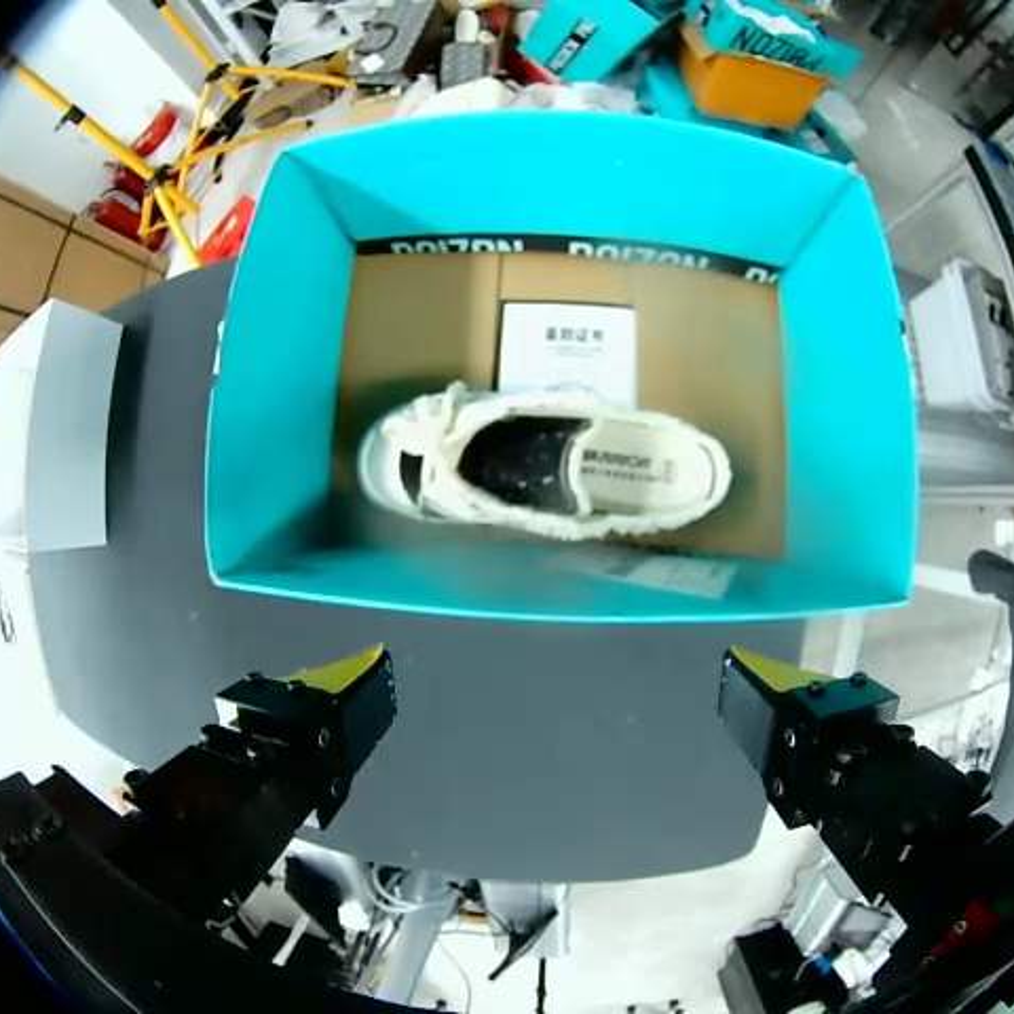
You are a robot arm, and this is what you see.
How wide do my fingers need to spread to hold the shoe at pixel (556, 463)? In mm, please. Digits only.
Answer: 87
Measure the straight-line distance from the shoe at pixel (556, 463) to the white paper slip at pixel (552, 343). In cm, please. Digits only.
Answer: 13.8
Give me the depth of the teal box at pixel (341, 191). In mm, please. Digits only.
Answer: 247
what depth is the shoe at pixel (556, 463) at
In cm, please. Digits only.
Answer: 25.7
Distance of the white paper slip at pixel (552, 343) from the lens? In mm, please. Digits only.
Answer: 346
